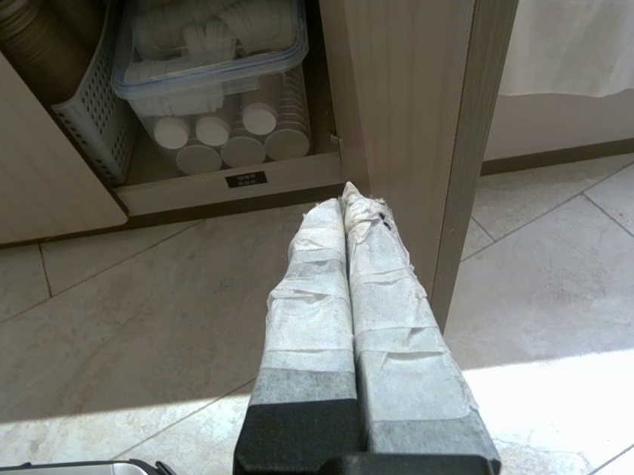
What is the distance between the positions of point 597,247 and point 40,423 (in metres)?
0.943

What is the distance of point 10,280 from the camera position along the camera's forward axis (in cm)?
91.7

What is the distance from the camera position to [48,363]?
80.7cm

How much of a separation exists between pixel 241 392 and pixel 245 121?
0.427 m

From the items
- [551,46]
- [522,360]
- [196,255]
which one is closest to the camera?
[551,46]

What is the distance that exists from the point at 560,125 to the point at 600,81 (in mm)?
181

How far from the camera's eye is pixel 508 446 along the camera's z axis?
25.75 inches

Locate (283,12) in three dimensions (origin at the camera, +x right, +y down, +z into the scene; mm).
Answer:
(-54, -368, 790)

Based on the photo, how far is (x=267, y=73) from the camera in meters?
0.685

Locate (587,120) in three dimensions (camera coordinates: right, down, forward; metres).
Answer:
(0.463, -0.200, 0.835)

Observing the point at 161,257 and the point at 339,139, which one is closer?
the point at 339,139

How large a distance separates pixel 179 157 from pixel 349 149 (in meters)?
0.346

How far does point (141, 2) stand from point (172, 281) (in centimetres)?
49.3

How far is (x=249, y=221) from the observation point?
36.31 inches

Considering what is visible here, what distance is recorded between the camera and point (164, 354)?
790mm

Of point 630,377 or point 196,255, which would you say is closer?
point 630,377

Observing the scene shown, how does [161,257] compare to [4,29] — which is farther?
[161,257]

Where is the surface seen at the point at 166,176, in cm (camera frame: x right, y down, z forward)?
(-27.5, -11.1, 88.0)

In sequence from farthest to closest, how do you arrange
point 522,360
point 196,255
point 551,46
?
1. point 196,255
2. point 522,360
3. point 551,46

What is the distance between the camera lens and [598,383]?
684mm

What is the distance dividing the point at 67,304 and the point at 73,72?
406mm

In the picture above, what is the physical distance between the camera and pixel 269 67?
682 millimetres

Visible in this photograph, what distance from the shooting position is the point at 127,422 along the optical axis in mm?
734
